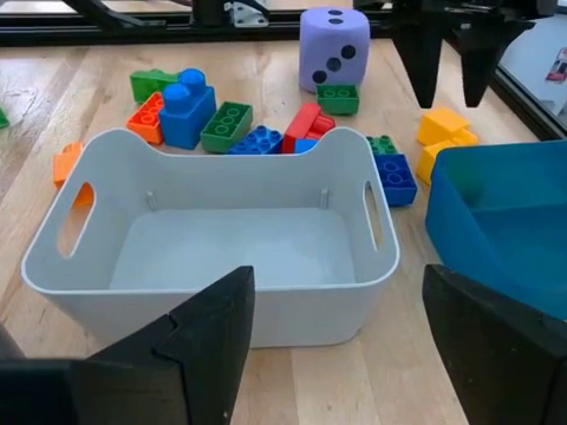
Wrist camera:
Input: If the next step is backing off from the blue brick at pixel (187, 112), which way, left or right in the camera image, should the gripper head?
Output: right
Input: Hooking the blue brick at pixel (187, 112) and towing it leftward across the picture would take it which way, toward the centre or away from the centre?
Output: away from the centre
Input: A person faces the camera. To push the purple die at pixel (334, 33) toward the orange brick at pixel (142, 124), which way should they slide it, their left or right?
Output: right
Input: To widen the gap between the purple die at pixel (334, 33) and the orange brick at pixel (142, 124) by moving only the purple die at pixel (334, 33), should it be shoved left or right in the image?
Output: right
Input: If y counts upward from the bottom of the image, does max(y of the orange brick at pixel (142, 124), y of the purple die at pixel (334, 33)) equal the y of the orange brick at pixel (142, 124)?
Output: no
